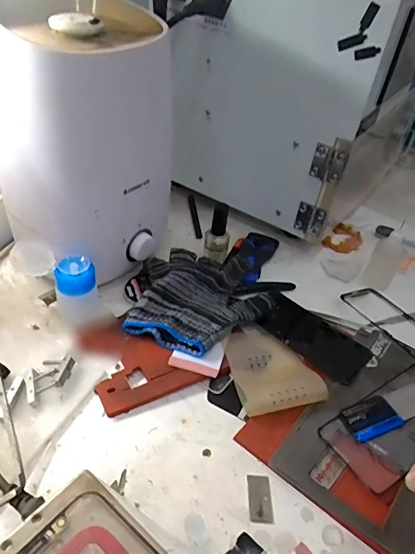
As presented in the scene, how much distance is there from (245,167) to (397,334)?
0.950 ft

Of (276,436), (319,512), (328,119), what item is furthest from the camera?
(328,119)

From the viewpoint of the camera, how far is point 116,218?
0.47m

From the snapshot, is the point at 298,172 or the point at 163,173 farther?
the point at 298,172

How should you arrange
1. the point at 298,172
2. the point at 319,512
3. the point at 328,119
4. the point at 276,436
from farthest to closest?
1. the point at 298,172
2. the point at 328,119
3. the point at 276,436
4. the point at 319,512

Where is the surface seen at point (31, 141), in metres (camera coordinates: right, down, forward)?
(-0.157, -0.120, 0.395)

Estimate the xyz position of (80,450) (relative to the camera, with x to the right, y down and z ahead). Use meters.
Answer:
(-0.110, 0.150, 0.368)

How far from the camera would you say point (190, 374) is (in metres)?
0.42

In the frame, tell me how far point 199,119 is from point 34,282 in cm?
30.6

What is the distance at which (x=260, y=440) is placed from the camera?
390mm

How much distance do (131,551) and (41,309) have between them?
353 millimetres

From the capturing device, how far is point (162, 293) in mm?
476

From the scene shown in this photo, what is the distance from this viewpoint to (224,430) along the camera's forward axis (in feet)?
1.31

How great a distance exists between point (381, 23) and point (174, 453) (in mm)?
447

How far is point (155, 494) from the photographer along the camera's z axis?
0.35m

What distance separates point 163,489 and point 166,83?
0.39 m

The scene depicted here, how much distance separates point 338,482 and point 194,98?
0.48m

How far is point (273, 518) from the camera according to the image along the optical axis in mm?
342

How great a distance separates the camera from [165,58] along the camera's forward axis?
0.44m

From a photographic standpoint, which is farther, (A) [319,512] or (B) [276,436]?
(B) [276,436]

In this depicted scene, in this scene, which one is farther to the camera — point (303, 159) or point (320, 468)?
point (303, 159)

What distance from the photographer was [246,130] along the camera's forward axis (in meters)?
0.58

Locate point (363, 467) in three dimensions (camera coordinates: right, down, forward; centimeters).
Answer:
(14.3, 17.5, 39.6)
